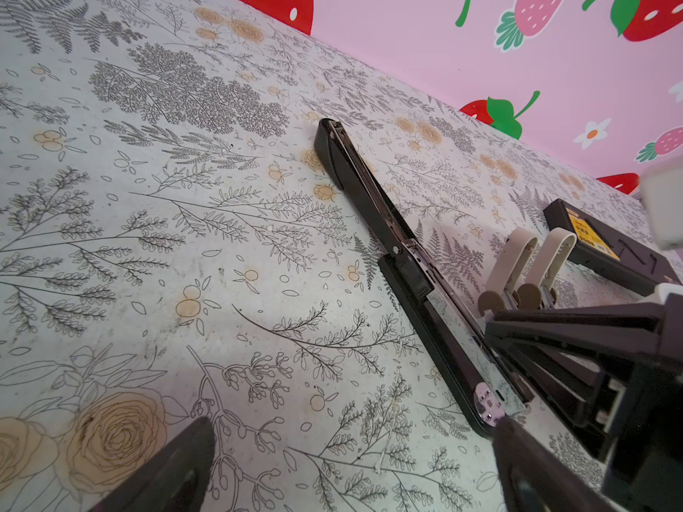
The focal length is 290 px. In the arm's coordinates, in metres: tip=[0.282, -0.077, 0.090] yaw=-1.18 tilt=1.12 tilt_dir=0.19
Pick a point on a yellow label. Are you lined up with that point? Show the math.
Yellow label: at (588, 235)
Where the gripper would land if it went straight down: (295, 455)
Error right in the image ≈ 0.372 m
Error up in the image ≈ 0.246 m
Image right, in the arm's axes = (cos(yaw), sin(yaw)) = (cos(-1.18), sin(-1.18)) = (0.381, -0.925)
Image up, in the arm's axes = (-sin(yaw), cos(yaw)) = (0.925, 0.381)
Move = error right × image right + error up × image up = 0.372 × (0.381, -0.925) + 0.246 × (0.925, 0.381) = (0.369, -0.250) m
New position = tip + move = (0.282, -0.077) + (0.369, -0.250) = (0.651, -0.327) m
Distance to move = √(0.369² + (-0.250)²) = 0.446 m
Lined up (within 0.02 m)? 0.446 ≥ 0.02, so no
